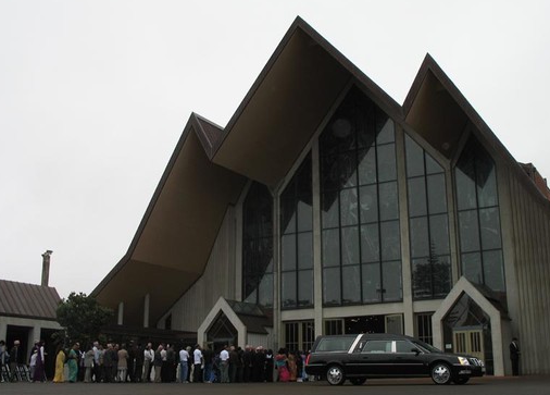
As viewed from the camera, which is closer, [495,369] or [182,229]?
[495,369]

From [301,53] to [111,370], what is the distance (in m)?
14.8

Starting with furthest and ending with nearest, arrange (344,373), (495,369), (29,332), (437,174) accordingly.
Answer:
(29,332)
(437,174)
(495,369)
(344,373)

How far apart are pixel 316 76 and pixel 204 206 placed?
8.08 m

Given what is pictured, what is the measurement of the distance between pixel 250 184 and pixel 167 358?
408 inches

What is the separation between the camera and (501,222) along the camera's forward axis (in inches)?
1107

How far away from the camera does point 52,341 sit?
4199 centimetres

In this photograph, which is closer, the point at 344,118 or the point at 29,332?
the point at 344,118

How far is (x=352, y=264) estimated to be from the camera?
31210 mm

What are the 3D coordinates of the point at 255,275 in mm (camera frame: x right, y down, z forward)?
(-890, 3662, 33828)

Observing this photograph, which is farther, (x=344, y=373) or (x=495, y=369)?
(x=495, y=369)

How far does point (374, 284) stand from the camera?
30.5 m

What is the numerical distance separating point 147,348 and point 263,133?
1046 centimetres

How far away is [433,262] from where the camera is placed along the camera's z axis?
2934 centimetres

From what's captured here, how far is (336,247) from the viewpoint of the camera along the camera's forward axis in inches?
1252

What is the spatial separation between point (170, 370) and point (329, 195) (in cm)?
1043

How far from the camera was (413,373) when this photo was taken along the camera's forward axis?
62.9 ft

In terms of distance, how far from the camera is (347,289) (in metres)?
31.1

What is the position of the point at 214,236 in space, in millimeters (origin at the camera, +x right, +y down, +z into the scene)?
(-2950, 1911, 35309)

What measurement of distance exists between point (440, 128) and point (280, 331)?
37.1ft

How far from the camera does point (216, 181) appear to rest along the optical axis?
33.9m

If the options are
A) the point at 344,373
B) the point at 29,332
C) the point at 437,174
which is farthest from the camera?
the point at 29,332

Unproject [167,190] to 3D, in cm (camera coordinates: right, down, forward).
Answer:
(-479, -29, 3228)
